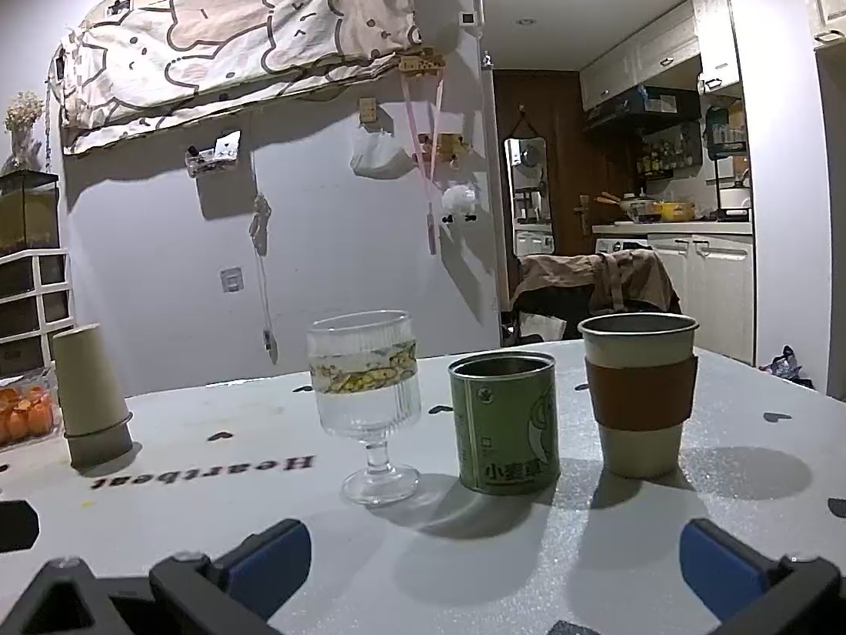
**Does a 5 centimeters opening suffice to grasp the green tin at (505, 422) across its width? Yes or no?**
no

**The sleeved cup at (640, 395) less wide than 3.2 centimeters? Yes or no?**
no

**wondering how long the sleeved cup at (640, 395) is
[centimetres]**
11.6

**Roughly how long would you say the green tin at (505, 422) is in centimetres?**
10.4

